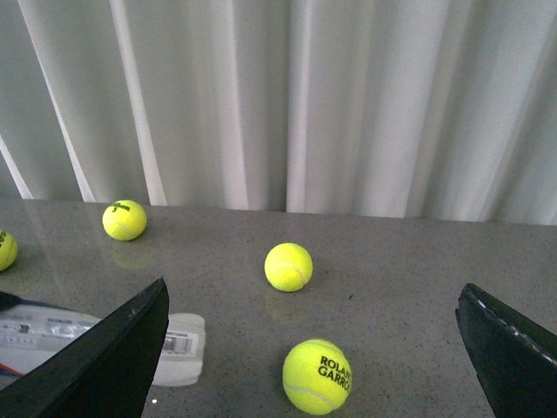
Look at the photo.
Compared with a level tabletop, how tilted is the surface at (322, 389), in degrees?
~58°.

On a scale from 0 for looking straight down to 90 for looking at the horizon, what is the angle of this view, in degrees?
~61°.

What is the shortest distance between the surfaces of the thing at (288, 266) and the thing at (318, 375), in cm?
~12.6 centimetres.

